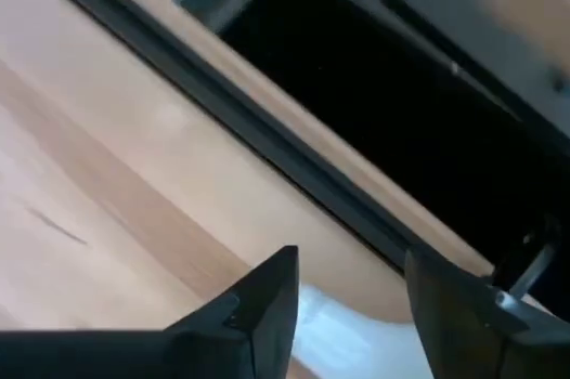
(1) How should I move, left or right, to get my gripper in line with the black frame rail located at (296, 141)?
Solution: To line up with the black frame rail located at (296, 141), the gripper must shift left.
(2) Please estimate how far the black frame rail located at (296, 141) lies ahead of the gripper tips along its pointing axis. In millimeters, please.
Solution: The forward offset of the black frame rail located at (296, 141) from the gripper's fingertips along the tool axis is 81 mm.
